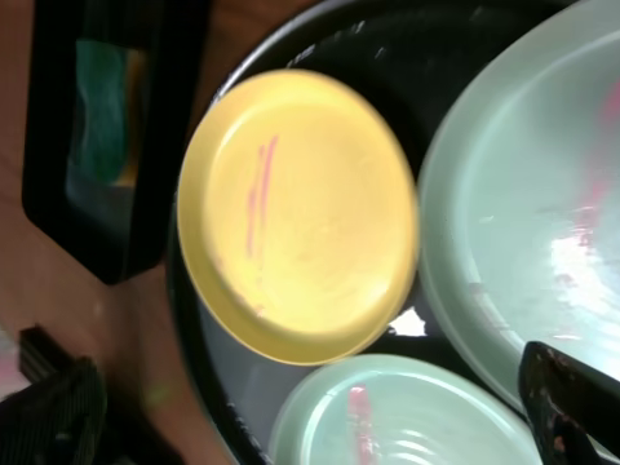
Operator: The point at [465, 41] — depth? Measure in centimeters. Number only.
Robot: 21.1
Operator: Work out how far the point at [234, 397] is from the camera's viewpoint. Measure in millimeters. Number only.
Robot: 335
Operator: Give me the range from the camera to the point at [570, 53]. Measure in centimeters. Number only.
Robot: 17.1
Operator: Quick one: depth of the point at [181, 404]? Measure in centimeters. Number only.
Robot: 37.6
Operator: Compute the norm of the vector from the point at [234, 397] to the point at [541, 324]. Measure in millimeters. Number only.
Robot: 233
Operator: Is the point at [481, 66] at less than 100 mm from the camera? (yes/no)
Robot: No
